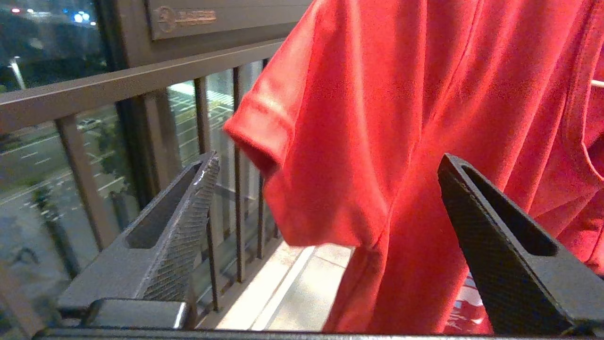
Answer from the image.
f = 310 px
Taking depth into account, the surface at (525, 73) and the surface at (512, 99) are 2.0 cm apart.
From where the picture was taken, the surface at (525, 73) is about 22.8 cm away.
Seen from the camera, of the surface at (67, 133) and the surface at (512, 99) the further one is the surface at (67, 133).
The distance between the lens and the surface at (218, 306) is 94.4 cm.
The camera is separated from the surface at (443, 280) by 29.2 cm.
In camera coordinates, the surface at (549, 33) has a depth of 21.8 cm.
